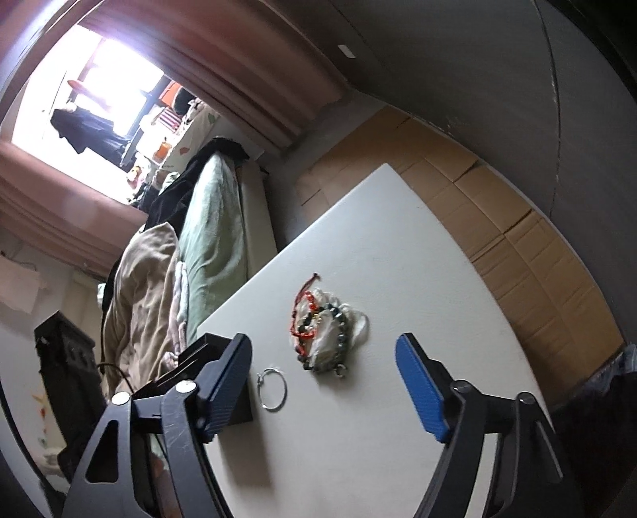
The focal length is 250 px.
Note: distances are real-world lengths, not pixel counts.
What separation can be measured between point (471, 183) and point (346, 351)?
69.6cm

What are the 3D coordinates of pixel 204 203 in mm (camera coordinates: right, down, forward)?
(-419, -253, 777)

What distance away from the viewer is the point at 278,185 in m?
1.37

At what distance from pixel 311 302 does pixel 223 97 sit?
140.0cm

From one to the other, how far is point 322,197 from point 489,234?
727 millimetres

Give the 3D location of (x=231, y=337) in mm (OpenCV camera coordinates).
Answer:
(-136, 95, 343)

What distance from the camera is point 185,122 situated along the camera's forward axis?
126.8 centimetres

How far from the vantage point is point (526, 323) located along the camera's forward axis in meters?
0.42

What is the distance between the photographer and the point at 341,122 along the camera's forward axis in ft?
3.98

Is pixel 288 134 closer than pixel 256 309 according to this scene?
No

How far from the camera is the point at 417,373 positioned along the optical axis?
8.6cm

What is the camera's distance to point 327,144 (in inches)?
47.53

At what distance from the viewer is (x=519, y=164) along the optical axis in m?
0.43

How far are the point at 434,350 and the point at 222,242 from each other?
67.5cm

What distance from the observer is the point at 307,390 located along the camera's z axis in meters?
0.23

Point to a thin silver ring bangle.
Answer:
(272, 389)

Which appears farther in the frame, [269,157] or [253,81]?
[269,157]

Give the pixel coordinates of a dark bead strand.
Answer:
(340, 335)

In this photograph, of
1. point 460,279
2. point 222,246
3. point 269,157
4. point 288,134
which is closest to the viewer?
point 460,279
